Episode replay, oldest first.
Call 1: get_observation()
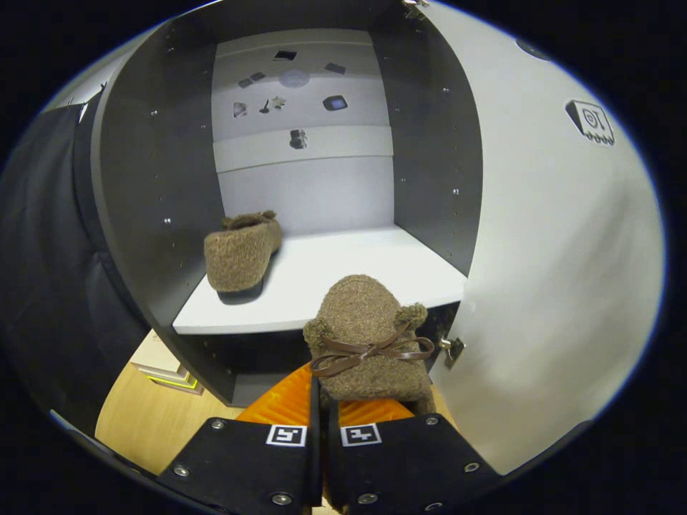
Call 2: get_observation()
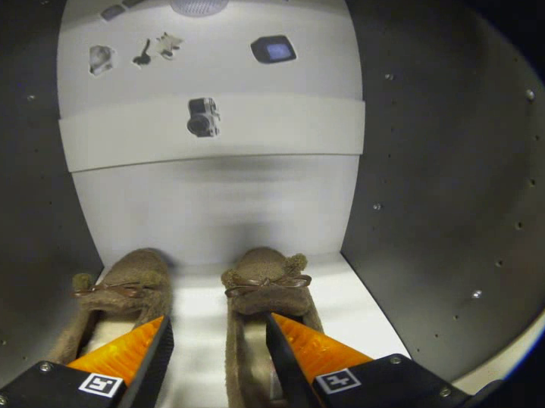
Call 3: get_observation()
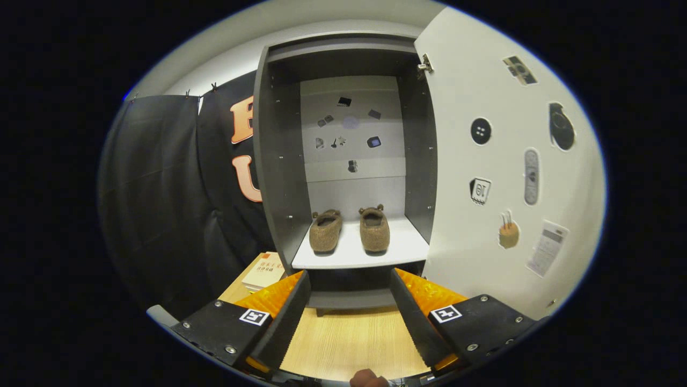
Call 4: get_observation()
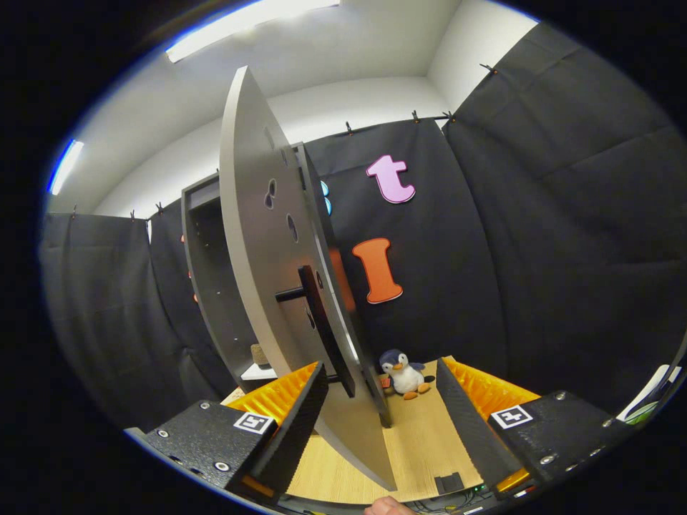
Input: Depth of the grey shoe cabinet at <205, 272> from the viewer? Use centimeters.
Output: 55.6 cm
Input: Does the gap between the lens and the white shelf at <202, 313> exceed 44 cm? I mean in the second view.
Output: no
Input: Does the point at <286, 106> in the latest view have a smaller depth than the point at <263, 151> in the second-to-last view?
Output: no
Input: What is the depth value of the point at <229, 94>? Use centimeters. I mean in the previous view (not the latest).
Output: 67.7 cm
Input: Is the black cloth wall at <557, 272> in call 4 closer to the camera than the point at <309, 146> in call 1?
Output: no
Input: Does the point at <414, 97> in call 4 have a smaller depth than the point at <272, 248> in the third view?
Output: no
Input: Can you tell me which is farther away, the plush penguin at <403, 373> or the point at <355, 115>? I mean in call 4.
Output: the point at <355, 115>
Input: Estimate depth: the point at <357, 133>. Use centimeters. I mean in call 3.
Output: 54.1 cm
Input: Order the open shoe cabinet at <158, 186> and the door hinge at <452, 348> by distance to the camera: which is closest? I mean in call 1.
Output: the open shoe cabinet
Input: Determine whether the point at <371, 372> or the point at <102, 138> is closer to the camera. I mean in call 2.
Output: the point at <371, 372>
